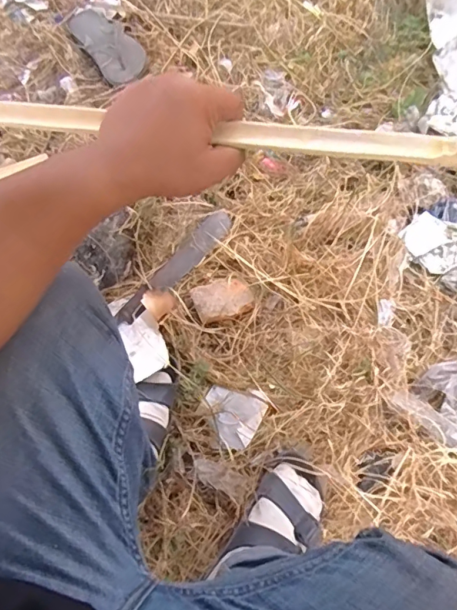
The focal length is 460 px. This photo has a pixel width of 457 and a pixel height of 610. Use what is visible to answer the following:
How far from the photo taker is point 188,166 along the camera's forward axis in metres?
0.363

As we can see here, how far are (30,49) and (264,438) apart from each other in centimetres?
98.7

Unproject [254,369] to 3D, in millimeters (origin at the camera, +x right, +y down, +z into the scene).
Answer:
(43, 105, 758)

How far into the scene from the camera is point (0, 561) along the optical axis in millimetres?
343

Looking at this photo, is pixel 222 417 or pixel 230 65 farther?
pixel 230 65

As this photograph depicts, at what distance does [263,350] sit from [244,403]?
9.6cm

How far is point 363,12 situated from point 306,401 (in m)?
0.887

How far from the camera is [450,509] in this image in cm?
67.2

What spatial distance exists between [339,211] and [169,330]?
37.4cm

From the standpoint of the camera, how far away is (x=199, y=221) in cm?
85.6

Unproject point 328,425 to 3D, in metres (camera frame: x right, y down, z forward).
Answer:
(0.154, 0.185, 0.719)

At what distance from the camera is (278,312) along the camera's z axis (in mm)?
786

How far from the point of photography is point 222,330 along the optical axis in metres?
0.787

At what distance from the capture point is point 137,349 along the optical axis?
77.2 centimetres

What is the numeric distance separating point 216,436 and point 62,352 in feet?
1.333

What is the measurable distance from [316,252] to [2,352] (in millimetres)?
604

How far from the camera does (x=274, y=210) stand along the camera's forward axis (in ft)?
2.859

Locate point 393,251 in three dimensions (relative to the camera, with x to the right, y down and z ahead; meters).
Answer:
(0.295, -0.096, 0.833)

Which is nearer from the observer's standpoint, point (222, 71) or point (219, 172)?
point (219, 172)

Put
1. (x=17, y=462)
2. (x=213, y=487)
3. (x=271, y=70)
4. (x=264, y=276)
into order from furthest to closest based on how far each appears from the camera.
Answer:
(x=271, y=70) → (x=264, y=276) → (x=213, y=487) → (x=17, y=462)

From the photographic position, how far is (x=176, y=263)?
2.723ft

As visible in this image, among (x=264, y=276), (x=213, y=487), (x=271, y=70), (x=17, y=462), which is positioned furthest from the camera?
(x=271, y=70)

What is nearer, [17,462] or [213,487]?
[17,462]
